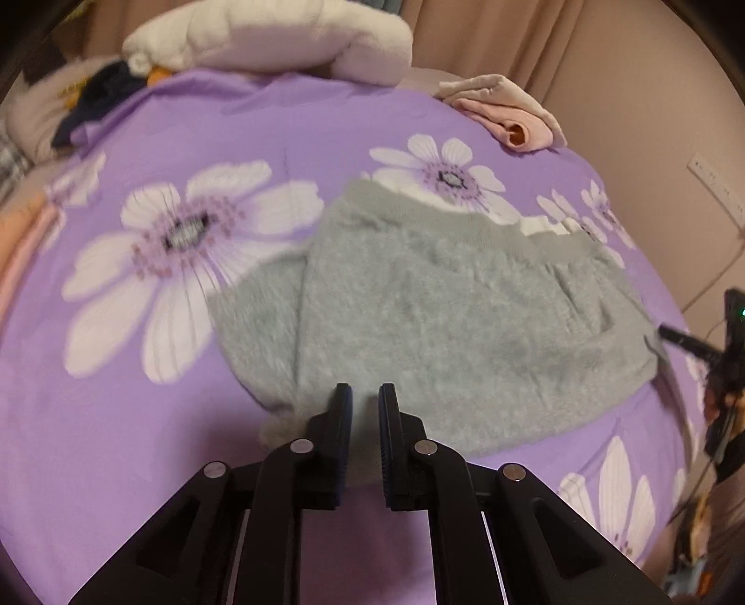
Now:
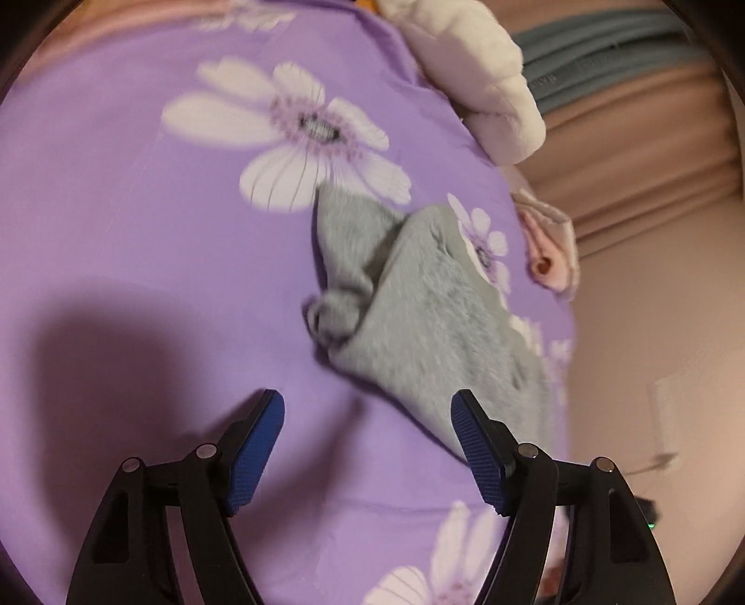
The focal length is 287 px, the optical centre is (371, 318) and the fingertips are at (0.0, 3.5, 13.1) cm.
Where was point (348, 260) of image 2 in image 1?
[275, 360]
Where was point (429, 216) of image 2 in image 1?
[333, 216]
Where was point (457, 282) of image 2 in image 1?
[420, 250]
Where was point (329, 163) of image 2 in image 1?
[208, 263]
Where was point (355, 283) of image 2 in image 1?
[286, 388]
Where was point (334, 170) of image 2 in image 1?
[218, 265]
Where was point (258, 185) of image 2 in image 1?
[160, 359]
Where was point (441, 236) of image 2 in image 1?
[367, 218]
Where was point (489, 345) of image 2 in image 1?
[513, 285]
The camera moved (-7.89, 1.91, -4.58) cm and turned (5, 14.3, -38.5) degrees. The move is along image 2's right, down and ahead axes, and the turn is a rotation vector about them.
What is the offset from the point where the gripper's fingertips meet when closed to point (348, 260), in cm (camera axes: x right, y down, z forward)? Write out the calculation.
Match in image 1: (275, 360)
Lens distortion: small
With the camera's turn undone = (275, 360) rotated by (-5, -14.3, 38.5) degrees = (175, 287)
Shift in x = 175 - 348 = -173 px
Pixels from centre = 175 - 371 = -196 px
Depth = (focal length × move right - pixels from centre × move ahead) / shift = (287 × (-7.89) - (-196) × (-4.58)) / (-173) = (-2264.43 - 897.68) / (-173) = -3162.11 / (-173) = 18.3 cm
Right of the camera = (x - centre x) × depth / focal length = (348 - 371) × 18.3 / 287 = -1.5 cm
Down from the camera = (y - centre y) × depth / focal length = (260 - 318) × 18.3 / 287 = -3.7 cm
From the fingertips = (right, down, depth) - fingertips = (-1.5, -3.7, 18.3) - (0.0, 3.5, 13.1) = (-1.5, -7.2, 5.2) cm
Between the fingers? no
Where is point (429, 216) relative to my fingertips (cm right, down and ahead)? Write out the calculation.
Match in image 1: (333, 216)
Lens distortion: small
With the camera's turn undone = (333, 216) rotated by (-5, -14.3, 38.5) degrees = (330, 214)
Shift in x = 330 - 429 = -99 px
Pixels from centre = 330 - 371 = -41 px
Depth = (focal length × move right - pixels from centre × move ahead) / shift = (287 × (-7.89) - (-41) × (-4.58)) / (-99) = (-2264.43 - 187.78) / (-99) = -2452.21 / (-99) = 24.8 cm
Right of the camera ≈ 5.3 cm
Down from the camera ≈ -9.3 cm
From the fingertips = (right, down, depth) - fingertips = (5.3, -9.3, 24.8) - (0.0, 3.5, 13.1) = (5.3, -12.8, 11.7) cm
Between the fingers? no
